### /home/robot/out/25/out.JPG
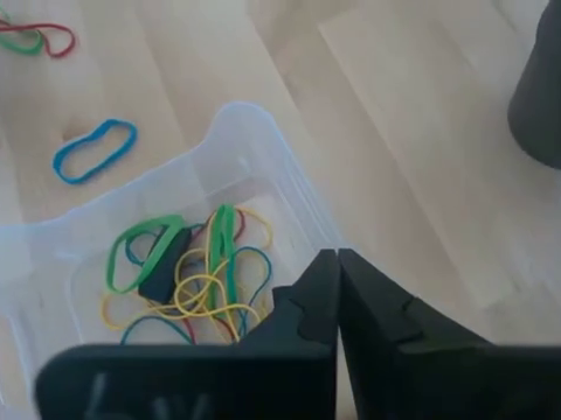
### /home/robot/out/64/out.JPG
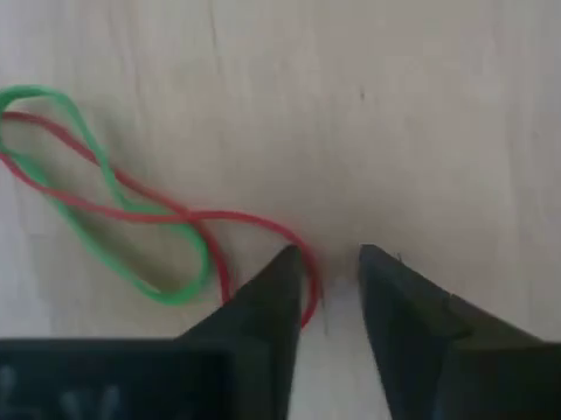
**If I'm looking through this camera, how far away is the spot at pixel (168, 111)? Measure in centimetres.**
8.1

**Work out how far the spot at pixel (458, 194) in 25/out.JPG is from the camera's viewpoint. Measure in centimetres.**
27.0

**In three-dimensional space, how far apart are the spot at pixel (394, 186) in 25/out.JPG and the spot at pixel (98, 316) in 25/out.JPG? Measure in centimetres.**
23.4

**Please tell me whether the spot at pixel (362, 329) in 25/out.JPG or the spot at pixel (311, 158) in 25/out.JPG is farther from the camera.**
spot at pixel (311, 158) in 25/out.JPG

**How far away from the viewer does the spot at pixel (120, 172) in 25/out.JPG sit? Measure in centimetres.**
30.4

